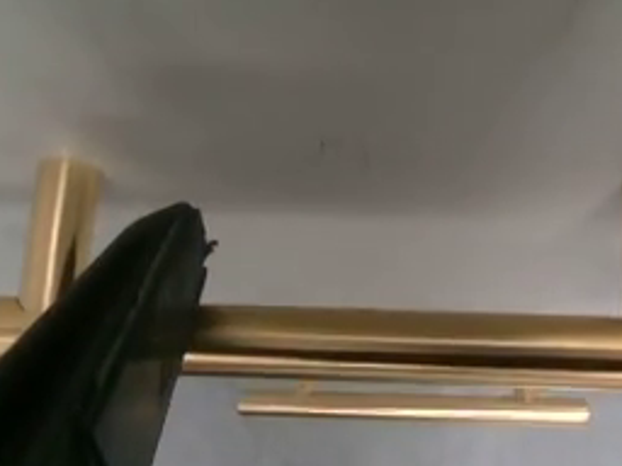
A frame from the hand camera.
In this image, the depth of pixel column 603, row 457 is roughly 460 millimetres.
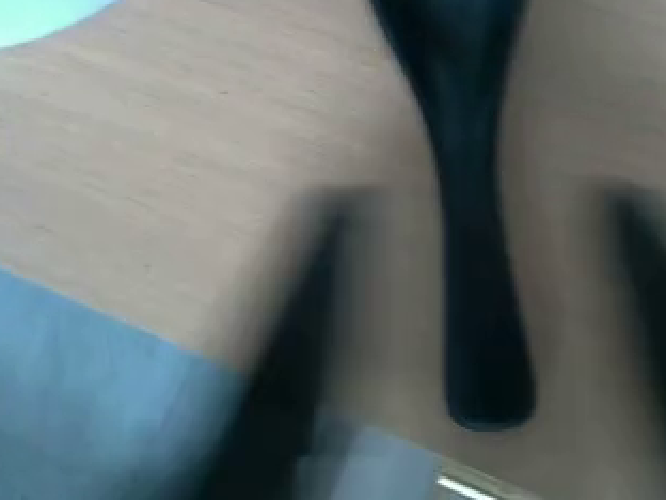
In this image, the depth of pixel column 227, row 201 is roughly 207 millimetres.
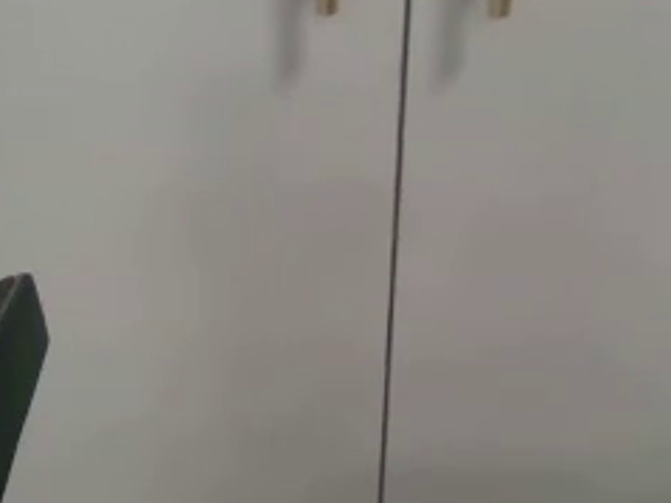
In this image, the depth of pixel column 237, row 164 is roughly 487 millimetres.
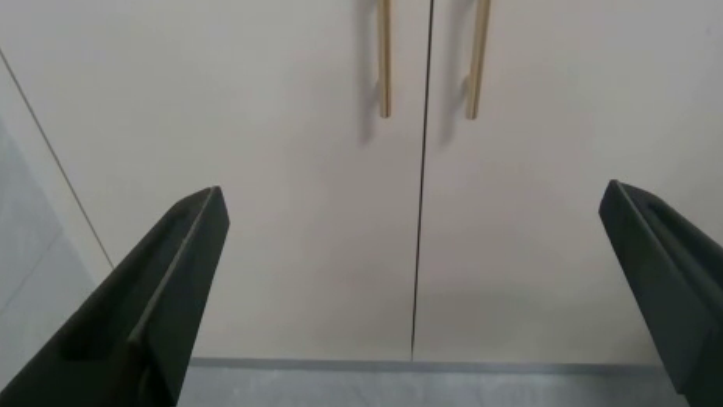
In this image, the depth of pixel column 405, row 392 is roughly 839 millimetres.
